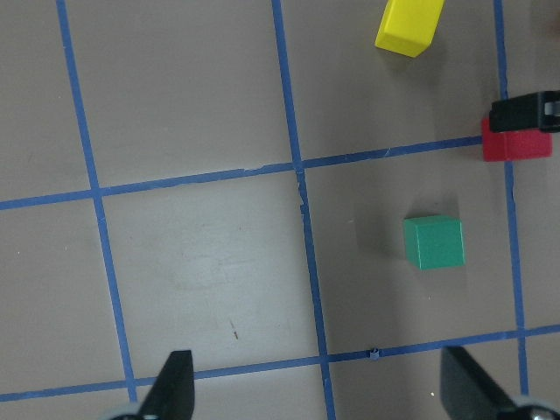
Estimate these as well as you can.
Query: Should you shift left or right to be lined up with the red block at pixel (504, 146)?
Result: right
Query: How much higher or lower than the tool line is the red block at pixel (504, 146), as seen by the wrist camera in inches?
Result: 3.7 up
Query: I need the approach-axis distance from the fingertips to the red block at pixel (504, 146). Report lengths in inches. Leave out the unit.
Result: 10.7
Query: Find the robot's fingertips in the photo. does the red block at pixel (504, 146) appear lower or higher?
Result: higher
